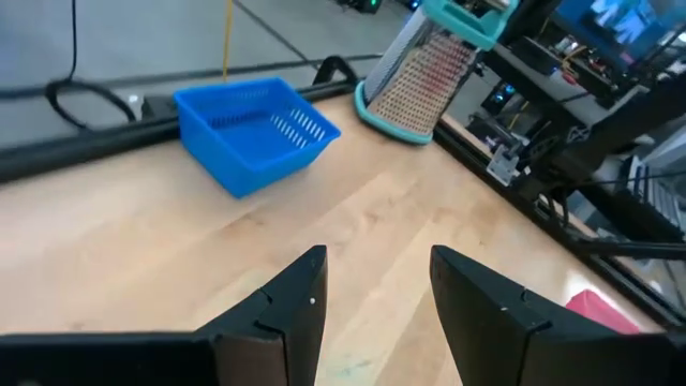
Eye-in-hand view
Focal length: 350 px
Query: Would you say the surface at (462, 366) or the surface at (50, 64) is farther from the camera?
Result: The surface at (50, 64)
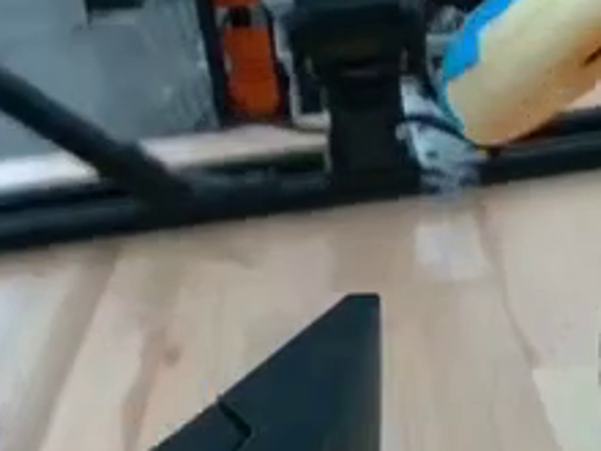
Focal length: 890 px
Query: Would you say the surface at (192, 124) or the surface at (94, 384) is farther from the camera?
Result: The surface at (192, 124)
